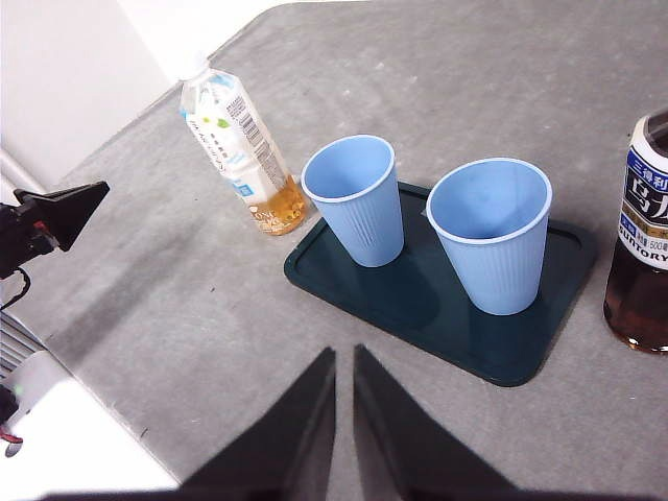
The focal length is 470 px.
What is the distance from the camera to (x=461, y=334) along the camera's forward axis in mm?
383

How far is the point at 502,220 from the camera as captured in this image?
0.382 meters

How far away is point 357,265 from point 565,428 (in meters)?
0.225

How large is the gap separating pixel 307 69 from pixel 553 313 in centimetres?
57.0

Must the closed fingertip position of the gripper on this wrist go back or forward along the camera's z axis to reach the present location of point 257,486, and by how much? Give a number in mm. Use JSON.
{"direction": "back", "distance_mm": 56}

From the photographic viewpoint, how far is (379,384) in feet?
0.321

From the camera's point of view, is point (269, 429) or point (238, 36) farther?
point (238, 36)

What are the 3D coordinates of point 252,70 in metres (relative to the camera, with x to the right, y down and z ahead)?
(-0.159, -0.314, 0.830)

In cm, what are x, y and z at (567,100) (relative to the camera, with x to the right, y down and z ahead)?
(24.9, -16.5, 52.5)

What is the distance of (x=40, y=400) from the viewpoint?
0.488 metres

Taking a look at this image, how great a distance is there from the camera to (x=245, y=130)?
44.2 centimetres

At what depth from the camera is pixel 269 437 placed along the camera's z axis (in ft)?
0.259

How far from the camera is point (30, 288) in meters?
0.626

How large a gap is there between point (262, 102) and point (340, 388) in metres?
0.510

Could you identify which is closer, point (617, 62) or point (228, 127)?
point (228, 127)

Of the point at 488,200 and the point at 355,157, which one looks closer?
the point at 488,200

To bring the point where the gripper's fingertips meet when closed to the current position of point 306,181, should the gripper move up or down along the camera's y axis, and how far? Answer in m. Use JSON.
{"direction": "up", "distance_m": 0.088}

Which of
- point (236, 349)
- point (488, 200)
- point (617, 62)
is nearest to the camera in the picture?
point (488, 200)

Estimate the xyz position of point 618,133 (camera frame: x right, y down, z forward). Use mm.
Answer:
(275, -116, 471)

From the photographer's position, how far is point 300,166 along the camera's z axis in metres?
0.606

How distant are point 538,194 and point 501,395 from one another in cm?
14.8

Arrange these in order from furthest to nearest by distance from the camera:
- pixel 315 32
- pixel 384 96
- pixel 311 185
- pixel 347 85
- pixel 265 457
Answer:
pixel 315 32 > pixel 347 85 > pixel 384 96 > pixel 311 185 > pixel 265 457

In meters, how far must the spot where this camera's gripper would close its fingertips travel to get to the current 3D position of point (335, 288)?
0.334

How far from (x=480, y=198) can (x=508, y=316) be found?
0.322 feet

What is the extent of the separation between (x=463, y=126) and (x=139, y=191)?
1.536 ft

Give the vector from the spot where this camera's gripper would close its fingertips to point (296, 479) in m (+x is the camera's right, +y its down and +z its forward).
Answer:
(-0.008, 0.005, -0.052)

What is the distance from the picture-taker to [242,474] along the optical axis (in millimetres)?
69
